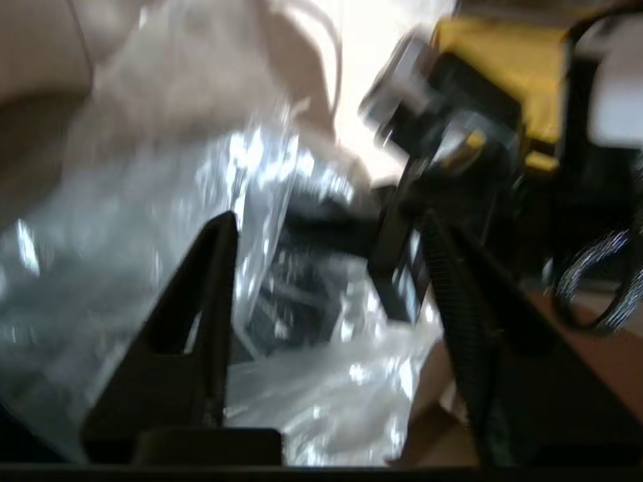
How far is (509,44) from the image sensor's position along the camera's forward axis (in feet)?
2.138

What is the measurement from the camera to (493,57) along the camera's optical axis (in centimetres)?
67.4

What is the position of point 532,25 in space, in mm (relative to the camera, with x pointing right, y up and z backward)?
(301, 310, -646)

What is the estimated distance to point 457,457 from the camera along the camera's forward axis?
1.267 metres

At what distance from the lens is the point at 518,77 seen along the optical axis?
653 millimetres

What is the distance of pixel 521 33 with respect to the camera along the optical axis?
641 mm

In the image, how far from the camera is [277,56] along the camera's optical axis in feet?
1.780

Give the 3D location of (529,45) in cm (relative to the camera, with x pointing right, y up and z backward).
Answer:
(29.0, 27.4, -63.1)

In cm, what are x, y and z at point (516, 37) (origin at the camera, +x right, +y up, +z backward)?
(27.7, 29.2, -64.3)

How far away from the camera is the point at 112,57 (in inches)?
16.33

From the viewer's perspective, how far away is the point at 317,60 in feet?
1.941

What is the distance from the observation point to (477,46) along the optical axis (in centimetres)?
68.8
